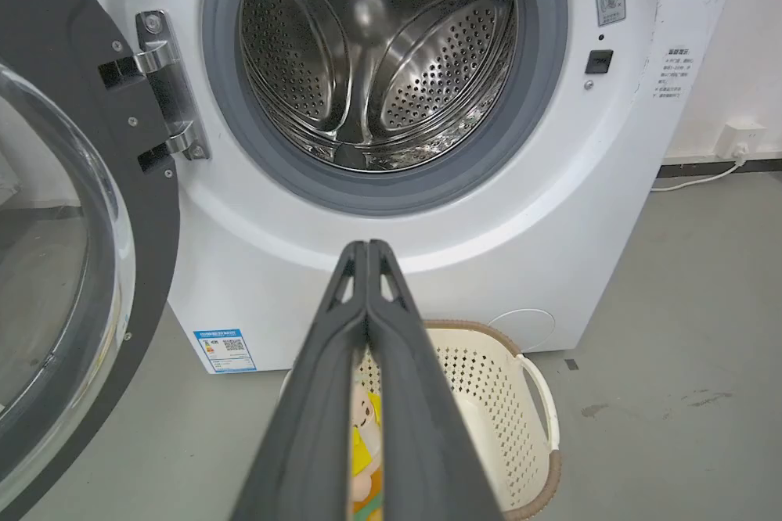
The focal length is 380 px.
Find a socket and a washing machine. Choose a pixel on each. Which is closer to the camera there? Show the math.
Socket: pixel (744, 132), depth ≈ 94.0 cm
Washing machine: pixel (173, 120), depth ≈ 37.2 cm
Compare the depths: 37.2 < 94.0
Answer: washing machine
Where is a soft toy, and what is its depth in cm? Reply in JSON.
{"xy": [368, 472], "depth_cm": 42.9}
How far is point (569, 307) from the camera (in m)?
0.552
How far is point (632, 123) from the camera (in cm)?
37.7
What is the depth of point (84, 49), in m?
0.262
